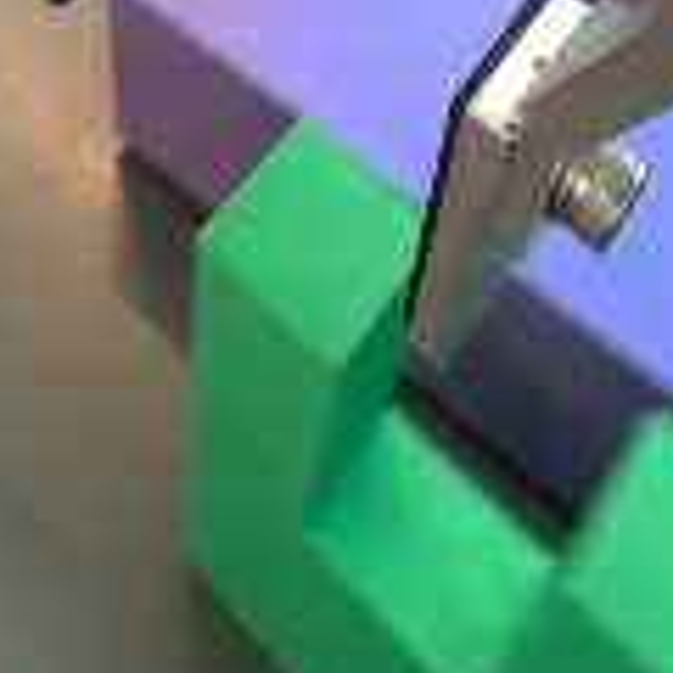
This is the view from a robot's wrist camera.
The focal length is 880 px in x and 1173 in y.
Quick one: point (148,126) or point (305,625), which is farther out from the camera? Farther: point (148,126)
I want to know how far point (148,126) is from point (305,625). They're about 5.2 inches apart.
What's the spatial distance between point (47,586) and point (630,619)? I'd say 5.7 inches.
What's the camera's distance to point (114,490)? Looks like 9.1 inches.
